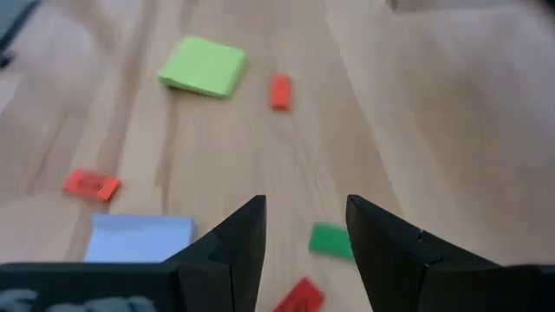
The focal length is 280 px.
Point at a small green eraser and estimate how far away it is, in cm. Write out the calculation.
Pixel: (330, 240)
Edges: (330, 256), (337, 225)
Size in the image = √((337 - 330)² + (256 - 225)²) = 32 px
Physical size ≈ 2.3 cm
Depth = focal length × physical size / size in the image = 280 × 2.3 / 32 = 20.1 cm
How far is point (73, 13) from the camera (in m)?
0.406
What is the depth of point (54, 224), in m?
0.224
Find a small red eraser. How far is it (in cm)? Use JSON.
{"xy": [300, 297], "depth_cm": 18.8}
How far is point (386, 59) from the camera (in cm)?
32.7
